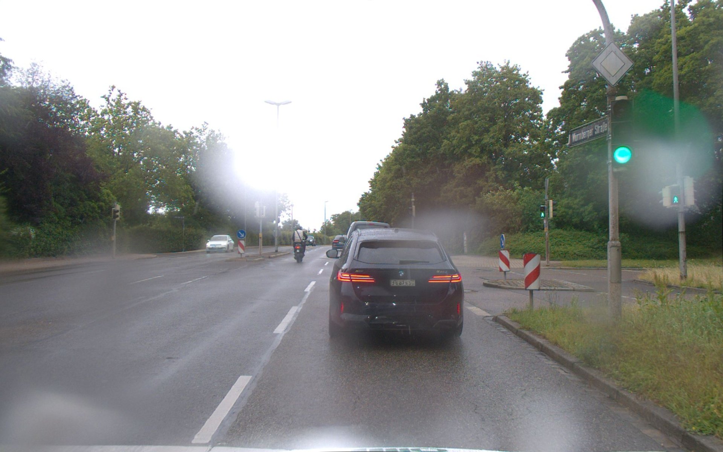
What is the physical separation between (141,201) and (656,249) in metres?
51.7

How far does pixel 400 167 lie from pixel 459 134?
12.6 m

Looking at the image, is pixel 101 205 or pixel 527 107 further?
pixel 527 107

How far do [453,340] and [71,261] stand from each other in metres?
26.6

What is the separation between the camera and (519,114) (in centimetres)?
4772

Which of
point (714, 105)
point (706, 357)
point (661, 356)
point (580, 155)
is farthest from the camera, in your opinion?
point (580, 155)

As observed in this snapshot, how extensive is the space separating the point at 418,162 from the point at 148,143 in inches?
1029

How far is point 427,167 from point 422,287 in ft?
156

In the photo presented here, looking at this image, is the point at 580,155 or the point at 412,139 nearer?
the point at 580,155

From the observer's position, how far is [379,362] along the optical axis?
7.37 meters

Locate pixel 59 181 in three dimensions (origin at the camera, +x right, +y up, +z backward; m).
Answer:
(-15.63, 1.97, -30.84)

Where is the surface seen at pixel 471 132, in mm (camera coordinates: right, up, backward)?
(8316, 6848, -48464)

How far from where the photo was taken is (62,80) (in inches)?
1170

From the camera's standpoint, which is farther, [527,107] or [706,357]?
[527,107]

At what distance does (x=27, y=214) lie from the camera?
28.0 meters

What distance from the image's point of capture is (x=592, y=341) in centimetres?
671

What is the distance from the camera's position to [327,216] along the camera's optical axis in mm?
7563

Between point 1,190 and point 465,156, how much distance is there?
104 feet

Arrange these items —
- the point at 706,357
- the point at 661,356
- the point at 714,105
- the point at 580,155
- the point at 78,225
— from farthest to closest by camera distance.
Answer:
1. the point at 580,155
2. the point at 78,225
3. the point at 714,105
4. the point at 661,356
5. the point at 706,357

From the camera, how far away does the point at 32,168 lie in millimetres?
26941

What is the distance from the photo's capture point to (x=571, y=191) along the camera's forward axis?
38663 mm

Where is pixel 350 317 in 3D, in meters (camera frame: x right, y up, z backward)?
(-0.21, -1.12, -7.52)

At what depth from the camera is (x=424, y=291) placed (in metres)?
7.51
